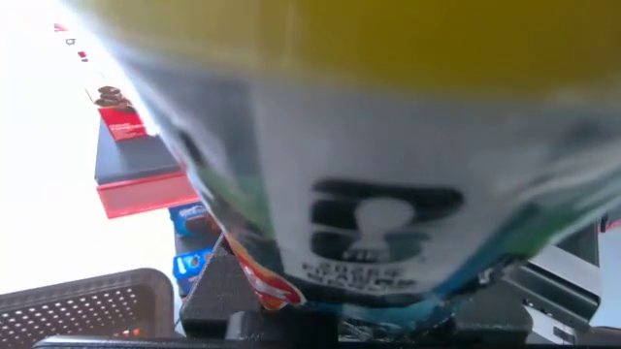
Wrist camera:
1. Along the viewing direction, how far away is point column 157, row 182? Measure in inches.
The estimated depth of point column 157, row 182 from the camera is 14.1 inches.
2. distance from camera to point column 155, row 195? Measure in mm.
The estimated depth of point column 155, row 195 from the camera is 366 millimetres.
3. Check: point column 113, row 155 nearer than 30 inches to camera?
Yes
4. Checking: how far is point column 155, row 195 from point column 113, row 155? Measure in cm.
A string stretched from point column 155, row 195 to point column 113, row 155 would measure 8.7 centimetres.
